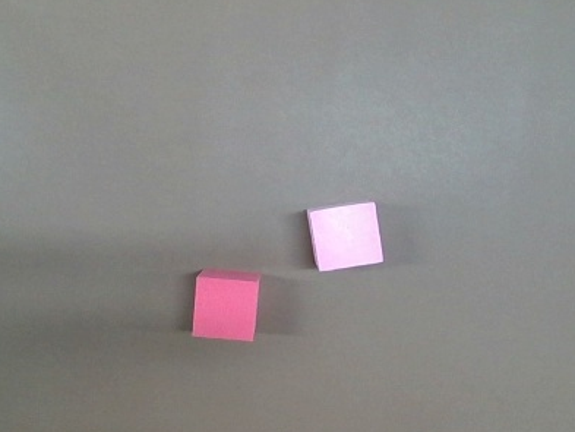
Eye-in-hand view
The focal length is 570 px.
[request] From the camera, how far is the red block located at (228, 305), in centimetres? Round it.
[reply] 55 centimetres
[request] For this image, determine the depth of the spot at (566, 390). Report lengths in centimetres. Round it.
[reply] 61 centimetres
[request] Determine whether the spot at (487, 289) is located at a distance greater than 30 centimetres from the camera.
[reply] Yes
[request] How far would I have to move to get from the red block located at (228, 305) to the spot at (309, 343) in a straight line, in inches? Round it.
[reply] 4 inches
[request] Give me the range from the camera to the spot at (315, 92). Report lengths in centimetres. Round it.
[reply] 59 centimetres
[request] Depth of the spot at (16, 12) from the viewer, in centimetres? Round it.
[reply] 59 centimetres
